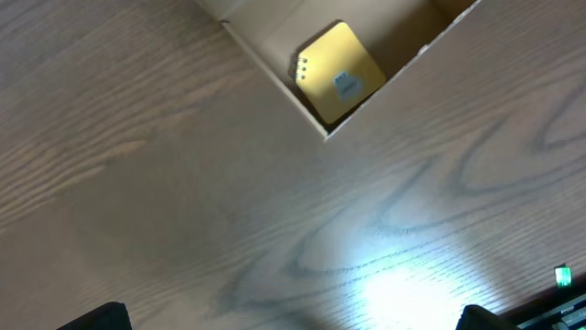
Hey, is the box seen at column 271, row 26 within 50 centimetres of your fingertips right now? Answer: Yes.
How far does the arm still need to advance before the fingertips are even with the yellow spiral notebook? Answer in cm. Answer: 32.9 centimetres.
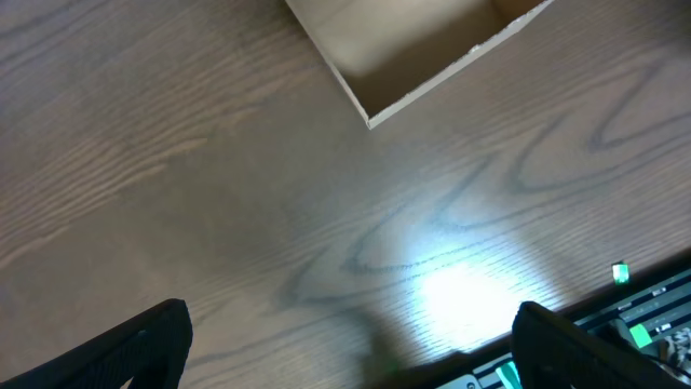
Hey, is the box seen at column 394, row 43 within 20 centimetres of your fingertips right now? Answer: No.
